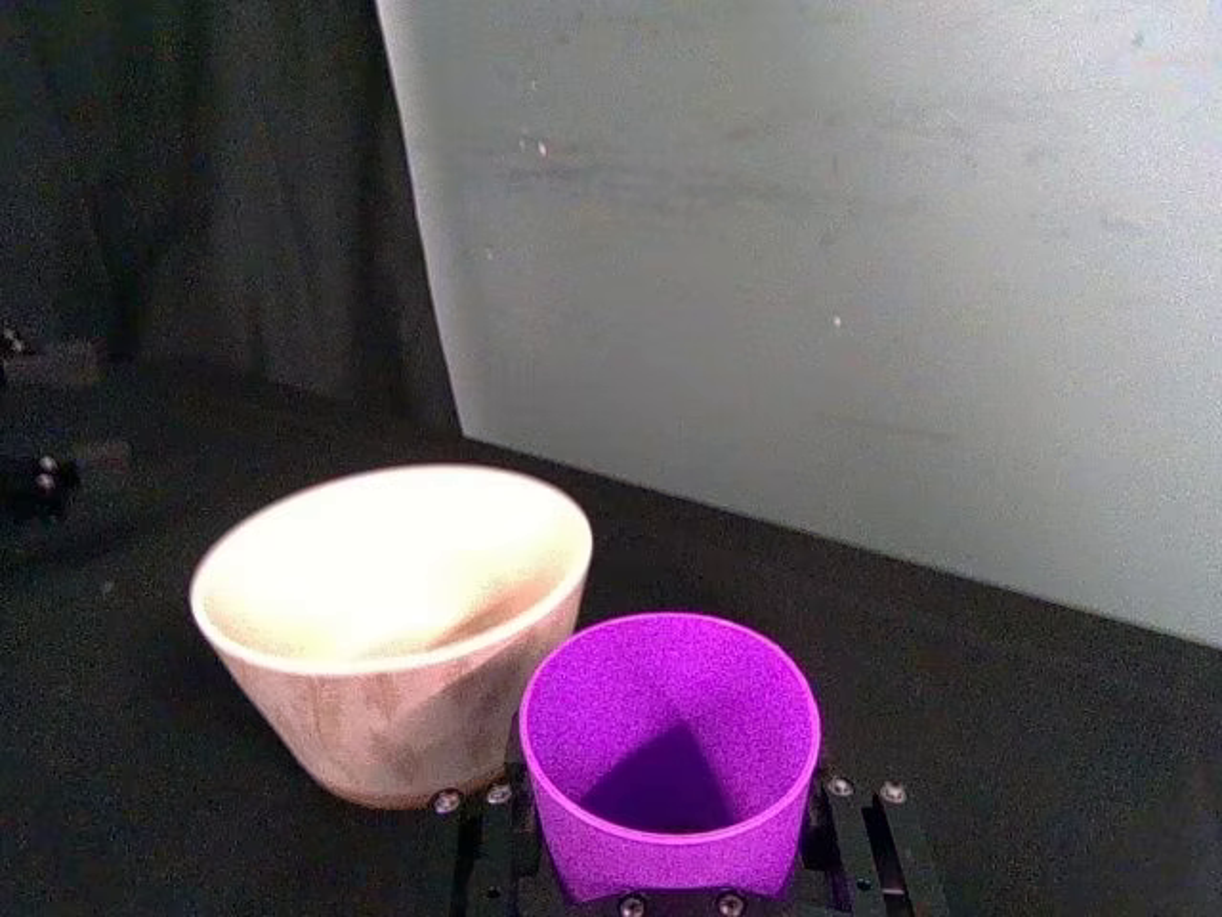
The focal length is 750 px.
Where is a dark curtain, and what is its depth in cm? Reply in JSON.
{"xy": [193, 191], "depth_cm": 77.6}
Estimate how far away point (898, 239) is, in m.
0.614
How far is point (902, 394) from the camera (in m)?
0.659
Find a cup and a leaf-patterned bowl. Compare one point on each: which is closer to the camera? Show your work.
Cup: pixel (669, 755), depth ≈ 16.1 cm
Leaf-patterned bowl: pixel (365, 726), depth ≈ 21.8 cm
Comparison: 16.1 < 21.8
Closer: cup
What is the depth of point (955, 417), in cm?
64.1
